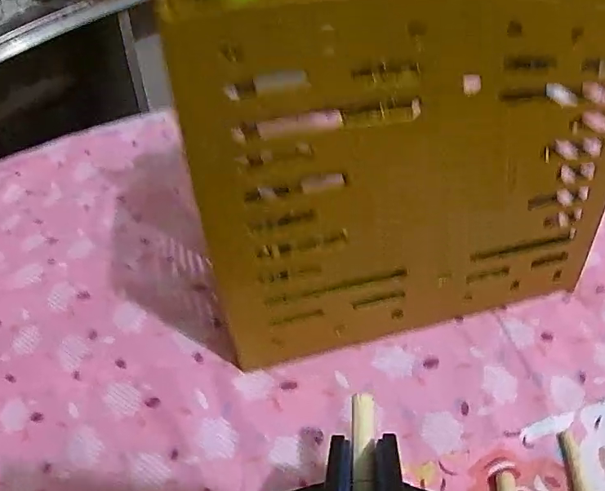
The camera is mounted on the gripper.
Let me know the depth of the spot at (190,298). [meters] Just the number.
0.211
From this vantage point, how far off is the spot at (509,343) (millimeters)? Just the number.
182
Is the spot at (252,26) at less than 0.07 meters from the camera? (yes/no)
No.
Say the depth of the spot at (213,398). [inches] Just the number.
6.9
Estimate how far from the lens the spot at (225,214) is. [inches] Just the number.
5.4
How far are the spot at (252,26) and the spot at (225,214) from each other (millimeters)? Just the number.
53
